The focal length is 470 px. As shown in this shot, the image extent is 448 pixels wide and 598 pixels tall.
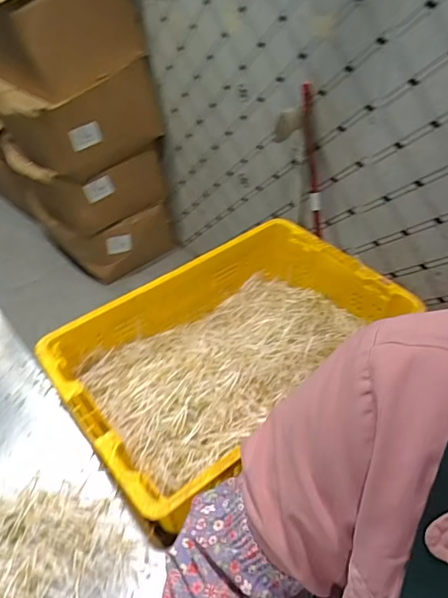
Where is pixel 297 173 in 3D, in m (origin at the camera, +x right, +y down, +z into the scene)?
(0.253, -0.430, 1.605)

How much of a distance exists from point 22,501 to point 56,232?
1.70 m

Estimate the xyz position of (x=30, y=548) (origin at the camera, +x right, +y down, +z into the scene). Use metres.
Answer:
(-0.263, 0.339, 0.638)

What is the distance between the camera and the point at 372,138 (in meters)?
1.33

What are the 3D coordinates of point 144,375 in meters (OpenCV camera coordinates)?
(-0.151, 0.145, 0.893)

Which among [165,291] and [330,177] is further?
[330,177]

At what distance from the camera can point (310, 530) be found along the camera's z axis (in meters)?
0.28

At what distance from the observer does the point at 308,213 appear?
1573 millimetres

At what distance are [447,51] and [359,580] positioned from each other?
1184mm

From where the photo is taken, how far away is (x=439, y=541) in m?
0.22

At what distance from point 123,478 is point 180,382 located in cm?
24.6

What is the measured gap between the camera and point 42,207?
7.141 ft

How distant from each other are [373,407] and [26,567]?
59.7 centimetres

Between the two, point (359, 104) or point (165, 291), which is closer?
point (165, 291)

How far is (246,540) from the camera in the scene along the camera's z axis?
1.118ft

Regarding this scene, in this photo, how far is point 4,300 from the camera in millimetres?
2225

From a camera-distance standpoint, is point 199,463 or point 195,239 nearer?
point 199,463

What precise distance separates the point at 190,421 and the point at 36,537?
0.28m

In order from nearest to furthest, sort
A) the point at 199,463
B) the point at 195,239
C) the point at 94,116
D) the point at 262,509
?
the point at 262,509, the point at 199,463, the point at 94,116, the point at 195,239

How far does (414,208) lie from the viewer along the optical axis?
1327 millimetres

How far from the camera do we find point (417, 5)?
105.6 cm

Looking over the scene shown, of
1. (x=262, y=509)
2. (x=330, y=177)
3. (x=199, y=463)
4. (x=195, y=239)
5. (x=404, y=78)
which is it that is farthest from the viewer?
(x=195, y=239)

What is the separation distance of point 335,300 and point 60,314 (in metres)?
1.66
